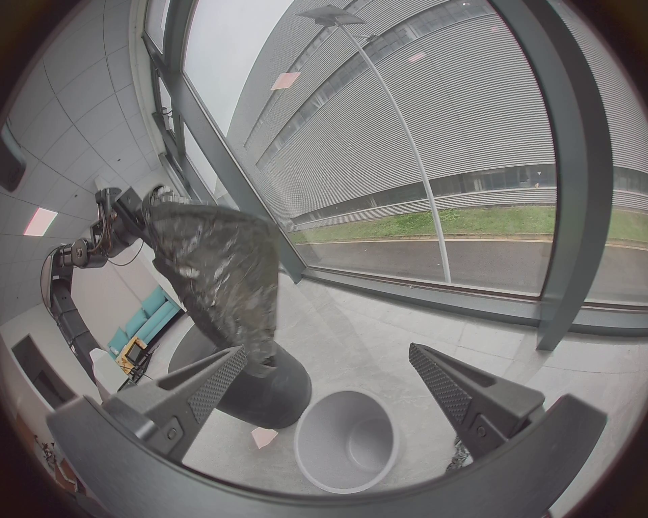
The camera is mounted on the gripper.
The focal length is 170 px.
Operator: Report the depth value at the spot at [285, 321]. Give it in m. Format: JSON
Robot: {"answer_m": 1.075}
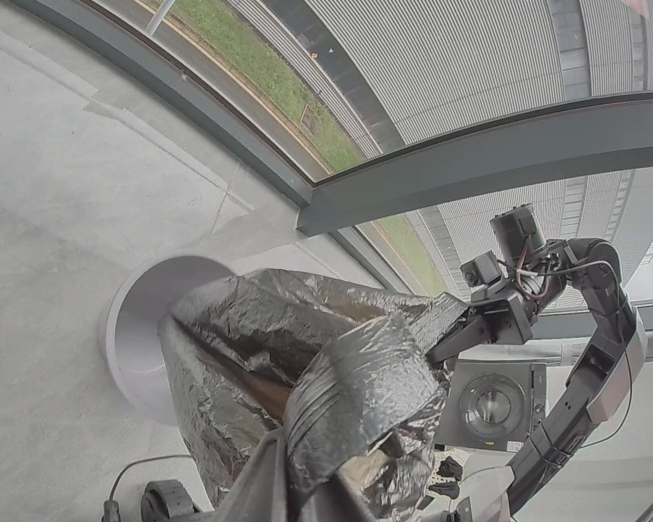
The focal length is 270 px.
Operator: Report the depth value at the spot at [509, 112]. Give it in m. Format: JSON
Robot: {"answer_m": 0.565}
